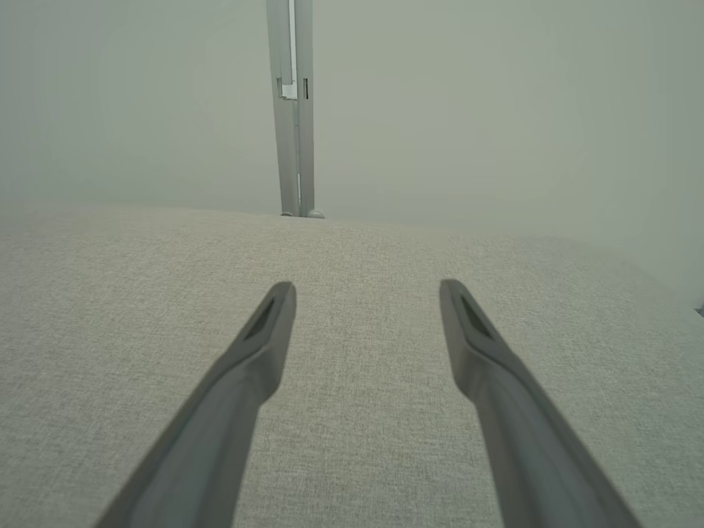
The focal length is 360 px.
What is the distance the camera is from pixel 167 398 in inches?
8.47

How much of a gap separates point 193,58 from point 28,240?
0.39m

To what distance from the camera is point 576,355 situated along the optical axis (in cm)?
27.2

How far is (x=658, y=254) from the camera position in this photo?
0.70 metres

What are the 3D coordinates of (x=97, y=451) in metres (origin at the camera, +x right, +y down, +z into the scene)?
(-0.135, 0.100, 0.187)

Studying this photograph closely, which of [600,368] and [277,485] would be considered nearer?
[277,485]

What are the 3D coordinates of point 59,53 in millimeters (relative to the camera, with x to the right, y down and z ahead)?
(-498, -358, 590)

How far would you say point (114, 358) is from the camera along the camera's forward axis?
0.24 metres

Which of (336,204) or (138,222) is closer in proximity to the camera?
(138,222)

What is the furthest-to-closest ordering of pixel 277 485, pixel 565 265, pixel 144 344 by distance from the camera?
pixel 565 265 → pixel 144 344 → pixel 277 485

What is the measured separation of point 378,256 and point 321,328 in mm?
123

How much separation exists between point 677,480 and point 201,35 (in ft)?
2.46

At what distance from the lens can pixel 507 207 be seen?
0.66 m

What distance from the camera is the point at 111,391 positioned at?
0.22 m

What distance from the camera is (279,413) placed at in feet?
0.69

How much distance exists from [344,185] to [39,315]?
491 millimetres

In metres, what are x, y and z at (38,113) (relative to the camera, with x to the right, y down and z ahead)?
(-0.576, -0.277, 0.640)

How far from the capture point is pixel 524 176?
24.80 inches

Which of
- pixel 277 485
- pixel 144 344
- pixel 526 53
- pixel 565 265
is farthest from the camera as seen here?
pixel 526 53

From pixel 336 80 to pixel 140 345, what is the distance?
1.647ft

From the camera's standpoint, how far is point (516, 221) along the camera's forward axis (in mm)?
675

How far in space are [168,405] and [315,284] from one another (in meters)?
0.15

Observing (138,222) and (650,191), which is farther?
(650,191)
